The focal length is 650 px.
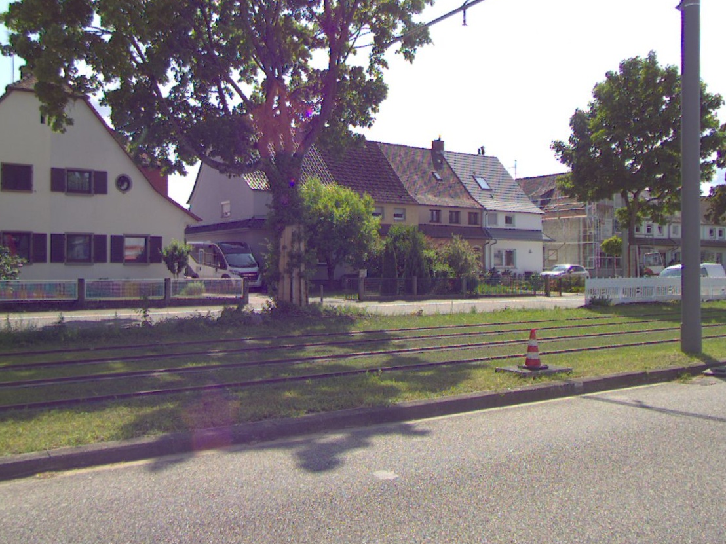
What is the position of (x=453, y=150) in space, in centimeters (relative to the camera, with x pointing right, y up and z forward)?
(716, 941, 5329)

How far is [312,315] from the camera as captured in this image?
16.1m

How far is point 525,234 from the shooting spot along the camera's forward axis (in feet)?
171

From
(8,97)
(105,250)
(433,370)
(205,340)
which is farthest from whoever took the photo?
(105,250)

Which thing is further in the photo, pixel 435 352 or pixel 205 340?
pixel 205 340

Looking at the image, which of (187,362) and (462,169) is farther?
(462,169)

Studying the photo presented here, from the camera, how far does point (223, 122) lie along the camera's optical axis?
1574cm

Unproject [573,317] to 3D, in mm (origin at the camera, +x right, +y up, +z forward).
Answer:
(5685, -1183, 18770)

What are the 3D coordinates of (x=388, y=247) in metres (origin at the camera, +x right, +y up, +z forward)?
(1.09, 1.10, 30.64)

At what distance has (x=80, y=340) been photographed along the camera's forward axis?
38.2ft

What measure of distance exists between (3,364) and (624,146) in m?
24.9

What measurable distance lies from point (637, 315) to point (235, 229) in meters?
24.1

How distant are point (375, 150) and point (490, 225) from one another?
10100mm

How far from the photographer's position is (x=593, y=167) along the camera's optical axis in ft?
87.7

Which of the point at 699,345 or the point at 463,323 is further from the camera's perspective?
the point at 463,323

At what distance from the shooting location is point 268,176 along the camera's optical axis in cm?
1777

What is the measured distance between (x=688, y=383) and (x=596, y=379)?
113 centimetres

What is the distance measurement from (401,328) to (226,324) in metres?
3.98

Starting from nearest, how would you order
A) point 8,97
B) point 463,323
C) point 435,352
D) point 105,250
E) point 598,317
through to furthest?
point 435,352
point 463,323
point 598,317
point 8,97
point 105,250

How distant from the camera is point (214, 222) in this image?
39627mm

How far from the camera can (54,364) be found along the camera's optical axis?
29.7ft

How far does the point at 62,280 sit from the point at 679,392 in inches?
922

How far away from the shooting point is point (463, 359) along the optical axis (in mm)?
10343
